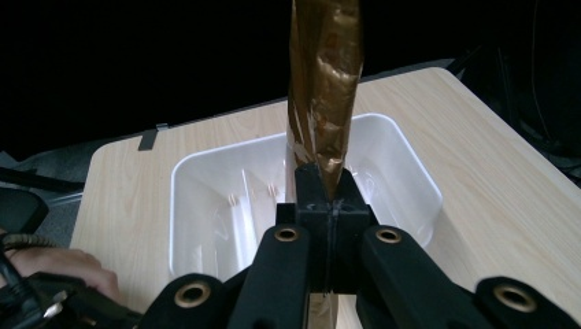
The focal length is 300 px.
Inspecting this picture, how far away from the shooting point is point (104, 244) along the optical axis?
359mm

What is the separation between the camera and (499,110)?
1234mm

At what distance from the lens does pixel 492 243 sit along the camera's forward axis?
313mm

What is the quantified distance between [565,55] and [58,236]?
1941 millimetres

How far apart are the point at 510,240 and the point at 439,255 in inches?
3.11

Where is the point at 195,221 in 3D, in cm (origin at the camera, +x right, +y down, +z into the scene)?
(-10.1, 6.1, 31.6)

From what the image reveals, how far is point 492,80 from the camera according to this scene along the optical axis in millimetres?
1224

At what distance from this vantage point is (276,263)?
0.06m

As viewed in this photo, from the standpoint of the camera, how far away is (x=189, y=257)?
27.0 centimetres

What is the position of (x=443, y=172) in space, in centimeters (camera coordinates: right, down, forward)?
(19.4, 1.0, 37.7)

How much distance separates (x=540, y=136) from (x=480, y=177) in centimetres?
109.0

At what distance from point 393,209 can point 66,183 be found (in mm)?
1371

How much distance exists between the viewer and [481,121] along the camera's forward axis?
0.42 meters

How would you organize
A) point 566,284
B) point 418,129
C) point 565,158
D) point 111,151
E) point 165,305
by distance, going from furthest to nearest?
point 565,158 > point 111,151 > point 418,129 > point 566,284 > point 165,305

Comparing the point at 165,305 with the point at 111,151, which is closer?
the point at 165,305

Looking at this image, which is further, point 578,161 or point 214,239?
point 578,161

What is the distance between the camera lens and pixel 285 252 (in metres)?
0.07

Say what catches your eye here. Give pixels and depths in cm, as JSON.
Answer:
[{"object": "white tray", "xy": [404, 161], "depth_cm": 30.1}, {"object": "packet", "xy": [324, 82], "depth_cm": 7.4}]
